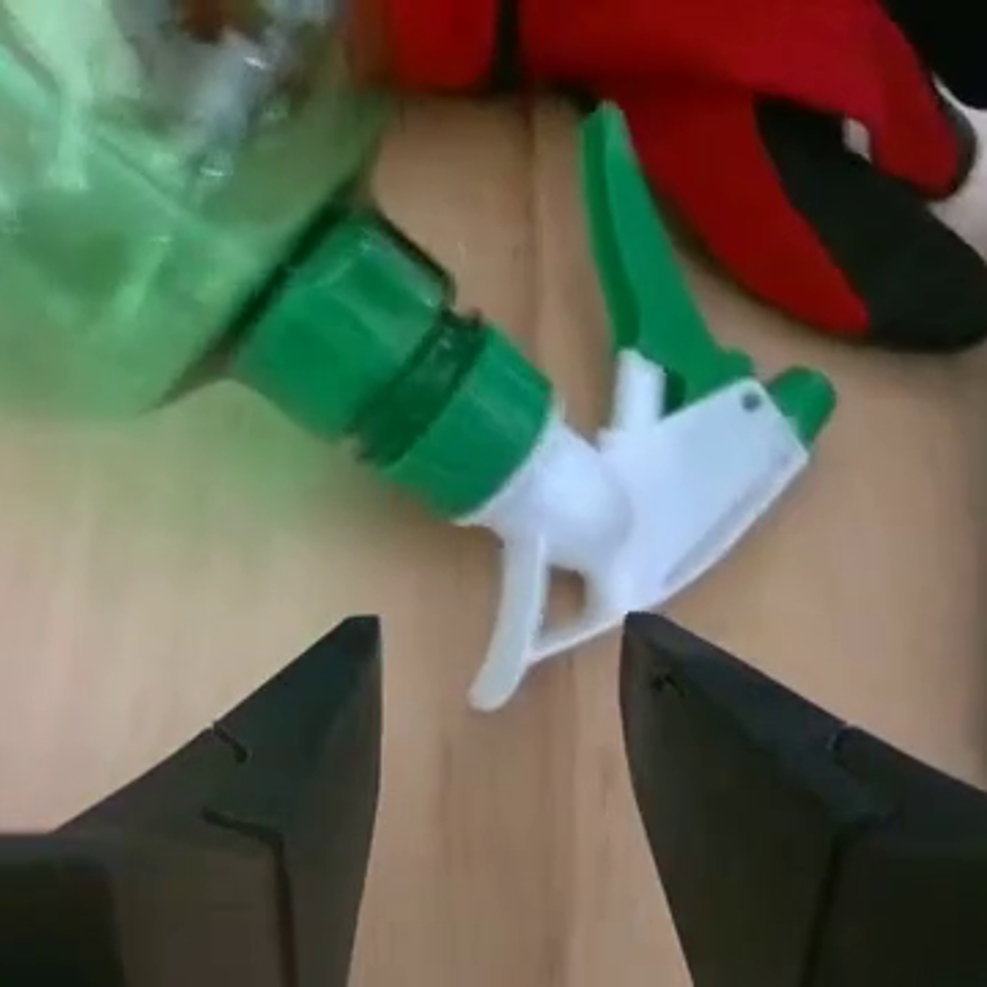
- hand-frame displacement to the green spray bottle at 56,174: Left 5.3 cm, then up 5.5 cm, then forward 1.4 cm
